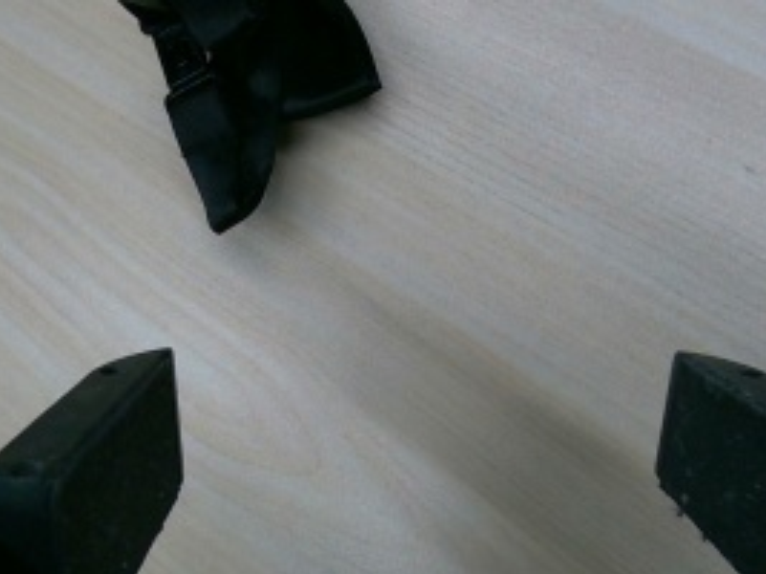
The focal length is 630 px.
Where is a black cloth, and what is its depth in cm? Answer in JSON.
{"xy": [268, 64], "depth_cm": 14.5}
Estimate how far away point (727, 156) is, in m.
0.134
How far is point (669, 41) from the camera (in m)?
0.138
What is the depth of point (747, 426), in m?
0.078
